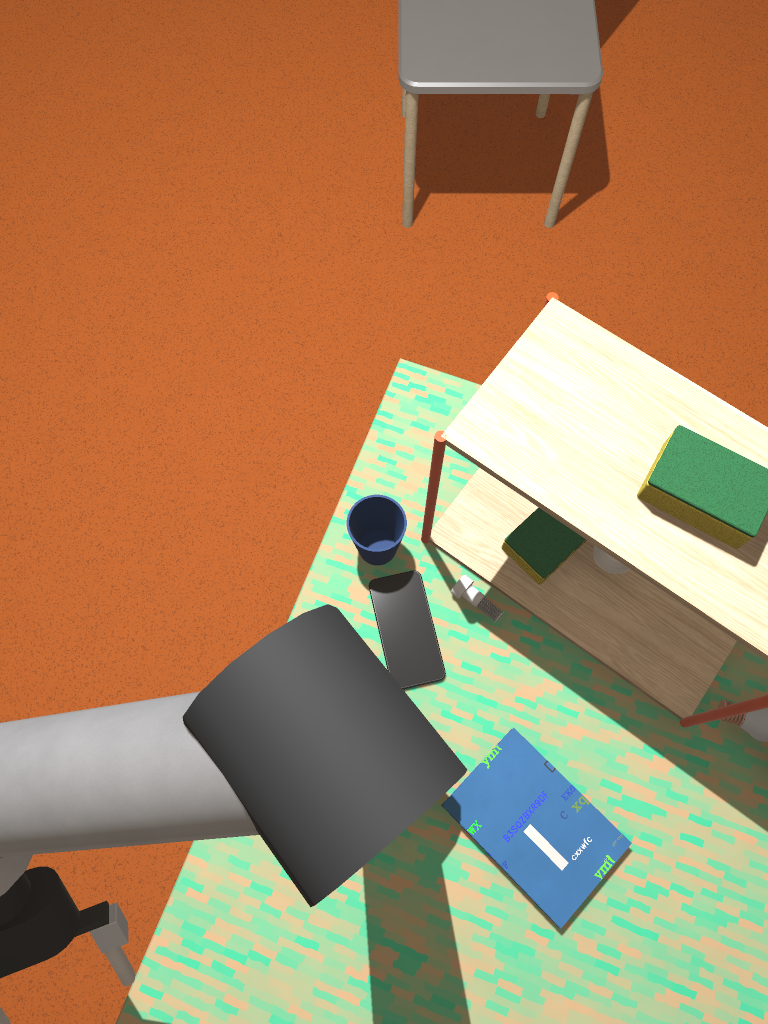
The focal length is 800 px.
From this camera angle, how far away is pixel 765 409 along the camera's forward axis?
1.95m

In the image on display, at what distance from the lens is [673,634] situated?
1026 millimetres

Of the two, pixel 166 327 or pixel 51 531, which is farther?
pixel 166 327

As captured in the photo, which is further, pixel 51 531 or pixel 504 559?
pixel 51 531

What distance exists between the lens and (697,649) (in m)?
1.02

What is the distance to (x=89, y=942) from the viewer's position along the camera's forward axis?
1.56 meters

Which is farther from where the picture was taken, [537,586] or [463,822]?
[537,586]

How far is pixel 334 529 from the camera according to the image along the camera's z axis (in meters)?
1.09

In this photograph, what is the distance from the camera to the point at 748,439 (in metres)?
0.77

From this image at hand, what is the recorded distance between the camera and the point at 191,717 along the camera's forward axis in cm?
41.2

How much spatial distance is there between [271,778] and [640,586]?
30.28 inches

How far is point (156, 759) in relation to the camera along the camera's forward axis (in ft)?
1.40

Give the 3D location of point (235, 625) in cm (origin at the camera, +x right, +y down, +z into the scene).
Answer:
(-33.0, 25.2, 177.0)

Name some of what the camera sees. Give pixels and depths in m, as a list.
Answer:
- bulb [750, 721]: 0.966 m
- cup [376, 528]: 1.080 m

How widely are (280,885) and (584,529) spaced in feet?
1.83

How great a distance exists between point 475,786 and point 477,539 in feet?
1.03

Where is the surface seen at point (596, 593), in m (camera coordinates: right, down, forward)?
(0.278, 0.107, 1.045)

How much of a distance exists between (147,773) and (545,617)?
2.282 ft
